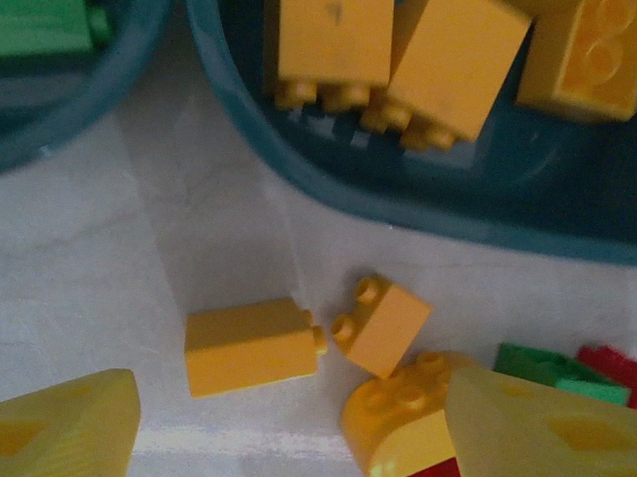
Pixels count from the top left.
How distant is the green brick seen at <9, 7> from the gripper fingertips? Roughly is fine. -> 12 cm
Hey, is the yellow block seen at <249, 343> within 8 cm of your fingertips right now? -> yes
